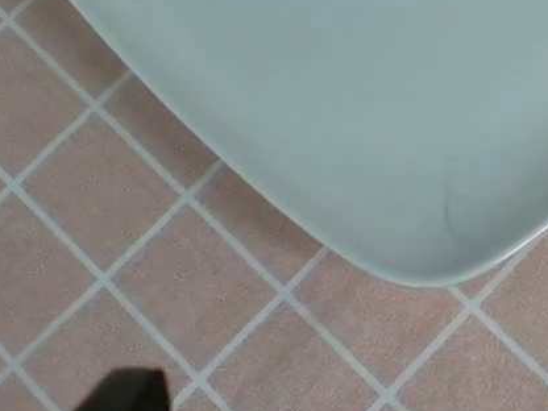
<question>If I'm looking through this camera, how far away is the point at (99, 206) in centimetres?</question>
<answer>41.7</answer>
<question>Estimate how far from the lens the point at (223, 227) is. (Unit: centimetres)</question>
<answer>40.8</answer>
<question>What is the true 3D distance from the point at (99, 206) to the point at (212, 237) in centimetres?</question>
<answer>4.2</answer>
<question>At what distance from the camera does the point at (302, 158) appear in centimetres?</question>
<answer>40.6</answer>
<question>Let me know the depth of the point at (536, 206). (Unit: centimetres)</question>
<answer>38.0</answer>
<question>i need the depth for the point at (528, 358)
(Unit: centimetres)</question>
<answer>38.2</answer>
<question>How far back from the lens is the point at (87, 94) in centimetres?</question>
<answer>42.8</answer>
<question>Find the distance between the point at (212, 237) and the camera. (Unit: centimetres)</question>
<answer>40.7</answer>
